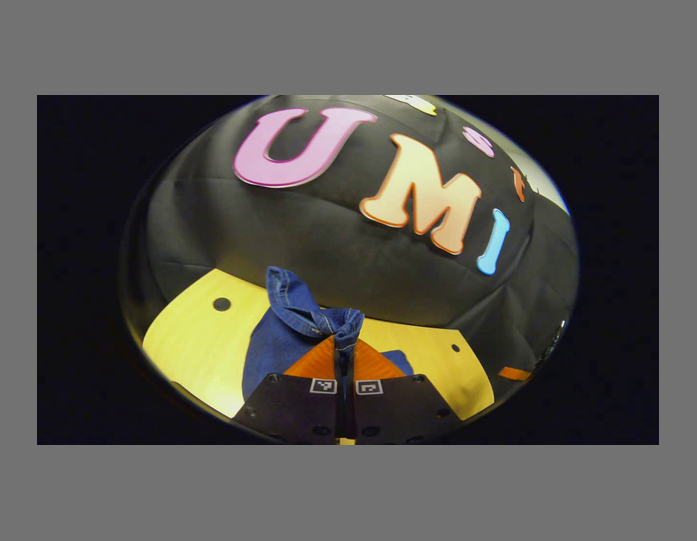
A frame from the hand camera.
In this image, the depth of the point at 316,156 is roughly 9.9 inches.
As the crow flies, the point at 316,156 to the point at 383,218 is 9.0 inches.
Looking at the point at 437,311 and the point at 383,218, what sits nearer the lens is the point at 383,218.
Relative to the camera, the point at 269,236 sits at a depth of 14.1 inches.
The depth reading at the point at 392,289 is 17.2 inches.
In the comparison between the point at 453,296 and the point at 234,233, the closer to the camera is the point at 234,233.
